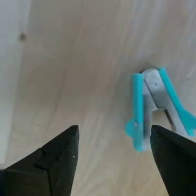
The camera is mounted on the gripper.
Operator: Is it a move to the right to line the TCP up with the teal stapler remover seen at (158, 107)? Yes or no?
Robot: yes
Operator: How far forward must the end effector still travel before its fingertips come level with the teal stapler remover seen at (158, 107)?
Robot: approximately 14 millimeters
